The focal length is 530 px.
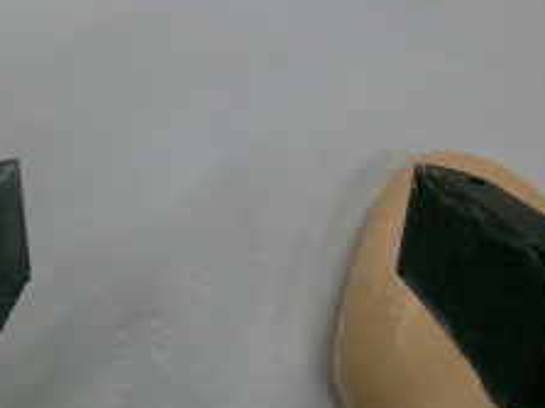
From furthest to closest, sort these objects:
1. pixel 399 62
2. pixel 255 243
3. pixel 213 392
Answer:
pixel 399 62 → pixel 255 243 → pixel 213 392

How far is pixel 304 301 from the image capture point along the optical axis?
0.159 meters

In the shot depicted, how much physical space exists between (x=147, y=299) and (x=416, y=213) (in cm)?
7.6

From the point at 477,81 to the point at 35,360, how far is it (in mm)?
187

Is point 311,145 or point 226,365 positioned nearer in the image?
point 226,365

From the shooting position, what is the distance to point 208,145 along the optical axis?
17.1 cm

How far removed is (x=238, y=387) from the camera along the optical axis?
0.466 ft

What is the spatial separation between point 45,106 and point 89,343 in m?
0.076

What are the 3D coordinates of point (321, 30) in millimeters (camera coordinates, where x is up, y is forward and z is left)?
(66, 207, -17)

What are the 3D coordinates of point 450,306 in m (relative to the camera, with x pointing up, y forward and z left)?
(-0.018, 0.097, -0.030)

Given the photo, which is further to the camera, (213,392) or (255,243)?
(255,243)

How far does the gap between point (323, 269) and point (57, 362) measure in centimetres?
8.1

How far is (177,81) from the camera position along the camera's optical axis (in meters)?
0.178

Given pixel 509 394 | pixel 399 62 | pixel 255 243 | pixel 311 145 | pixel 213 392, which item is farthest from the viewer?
pixel 399 62

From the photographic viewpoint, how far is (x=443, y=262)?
0.325 ft

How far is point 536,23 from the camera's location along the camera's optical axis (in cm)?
24.4

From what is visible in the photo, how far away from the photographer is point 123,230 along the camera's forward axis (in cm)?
15.0

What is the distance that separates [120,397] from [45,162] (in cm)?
7.2

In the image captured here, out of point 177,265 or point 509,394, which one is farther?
point 177,265

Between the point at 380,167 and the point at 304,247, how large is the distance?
0.140ft

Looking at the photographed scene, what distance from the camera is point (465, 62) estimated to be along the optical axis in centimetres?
22.2

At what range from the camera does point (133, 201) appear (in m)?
0.155

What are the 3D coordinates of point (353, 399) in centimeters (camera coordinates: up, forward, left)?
(-4.8, 13.6, -1.9)
